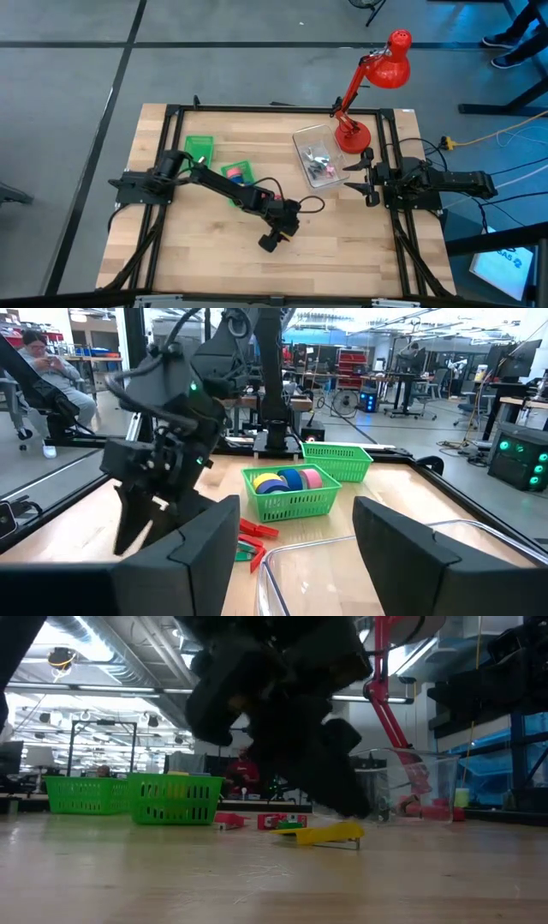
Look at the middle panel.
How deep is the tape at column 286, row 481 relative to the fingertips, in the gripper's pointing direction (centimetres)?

33.7

